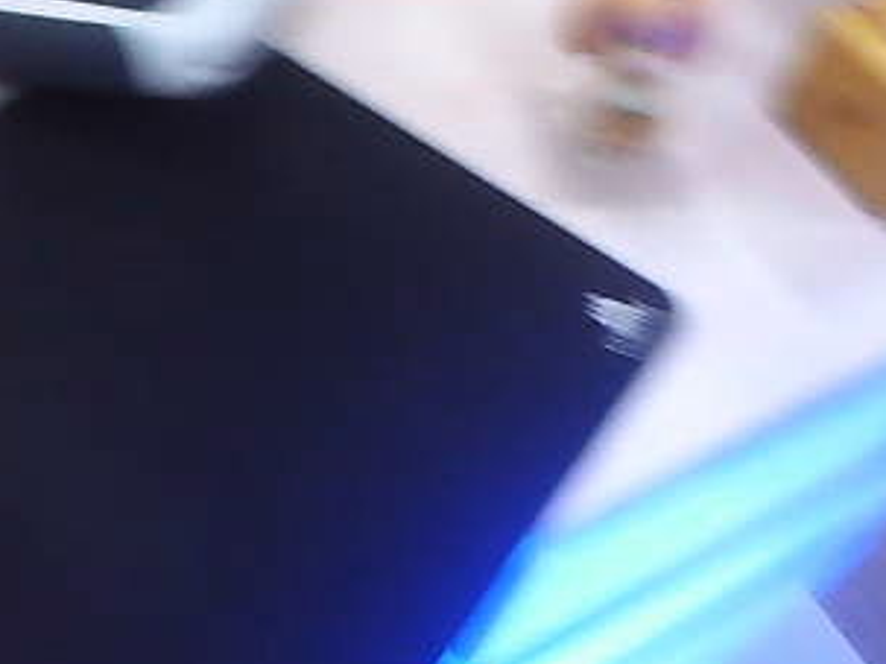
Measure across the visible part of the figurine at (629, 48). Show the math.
Actual size ~ 4.4 cm
Edge pixels: (564, 18), (668, 67)
Size in pixels = sqrt((668 - 564)**2 + (67 - 18)**2) = 115 px
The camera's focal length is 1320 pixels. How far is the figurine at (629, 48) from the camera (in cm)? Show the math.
Distance from the camera = focal length * actual size / size in pixels = 1320 * 4.4 / 115 = 50.5 cm
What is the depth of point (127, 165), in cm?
51.2
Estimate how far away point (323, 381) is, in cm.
46.7
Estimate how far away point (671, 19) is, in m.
0.490
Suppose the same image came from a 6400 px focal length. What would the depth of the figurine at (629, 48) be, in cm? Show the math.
Distance from the camera = focal length * actual size / size in pixels = 6400 * 4.4 / 115 = 244.9 cm
